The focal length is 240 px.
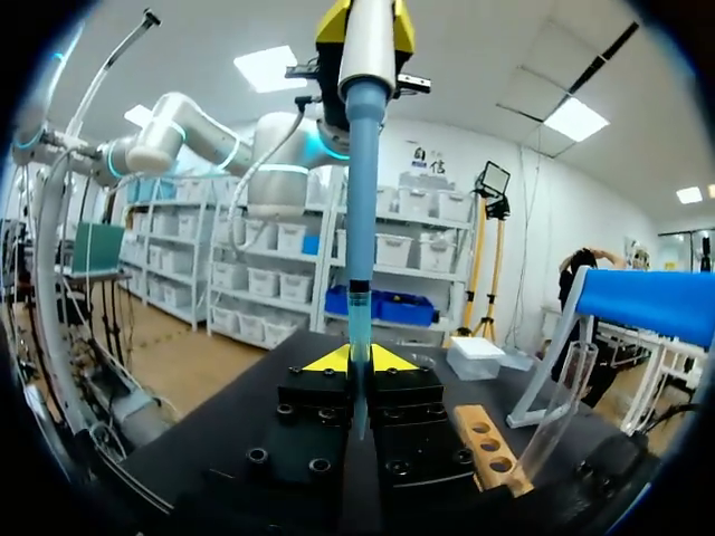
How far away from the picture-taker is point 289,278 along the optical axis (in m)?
1.962

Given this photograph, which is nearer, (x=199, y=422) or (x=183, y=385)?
(x=199, y=422)

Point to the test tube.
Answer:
(358, 319)

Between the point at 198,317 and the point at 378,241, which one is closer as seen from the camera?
the point at 378,241

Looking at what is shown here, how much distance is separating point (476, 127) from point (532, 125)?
677mm

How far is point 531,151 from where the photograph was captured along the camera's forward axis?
2150 mm

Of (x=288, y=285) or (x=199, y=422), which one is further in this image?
(x=288, y=285)

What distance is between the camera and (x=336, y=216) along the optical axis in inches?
74.36

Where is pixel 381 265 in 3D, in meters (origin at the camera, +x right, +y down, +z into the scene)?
(0.151, 0.031, 1.847)

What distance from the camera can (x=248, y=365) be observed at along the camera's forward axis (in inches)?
65.36

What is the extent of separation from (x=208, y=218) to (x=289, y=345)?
237.4cm

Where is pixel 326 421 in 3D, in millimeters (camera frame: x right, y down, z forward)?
(-12, 54, 65)

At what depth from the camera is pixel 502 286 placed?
7.193ft

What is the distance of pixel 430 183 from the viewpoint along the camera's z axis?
7.541ft

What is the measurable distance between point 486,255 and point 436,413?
2470 mm

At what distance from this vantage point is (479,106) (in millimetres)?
1753

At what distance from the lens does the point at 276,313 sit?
2178 mm

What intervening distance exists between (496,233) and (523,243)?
1.281 ft
